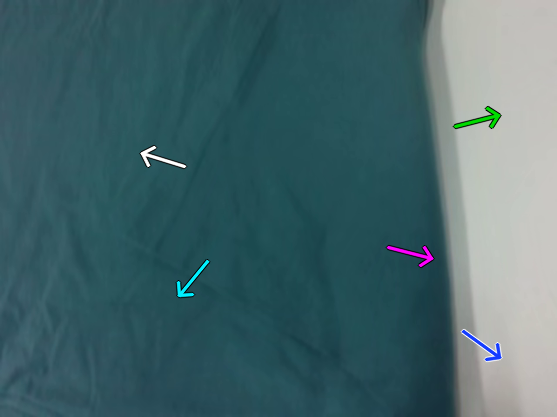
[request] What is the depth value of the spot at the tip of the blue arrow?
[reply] Around 19.9 centimetres.
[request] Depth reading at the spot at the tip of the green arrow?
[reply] Around 21.7 centimetres.
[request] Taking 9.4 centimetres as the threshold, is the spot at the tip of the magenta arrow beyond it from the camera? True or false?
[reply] True.
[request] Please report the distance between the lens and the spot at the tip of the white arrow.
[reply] Around 30.4 centimetres.
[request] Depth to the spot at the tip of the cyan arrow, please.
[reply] Around 27.1 centimetres.
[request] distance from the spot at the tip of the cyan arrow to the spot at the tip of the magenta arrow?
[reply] Around 12.8 centimetres.
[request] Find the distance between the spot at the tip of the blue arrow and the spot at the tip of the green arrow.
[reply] Around 9.6 centimetres.
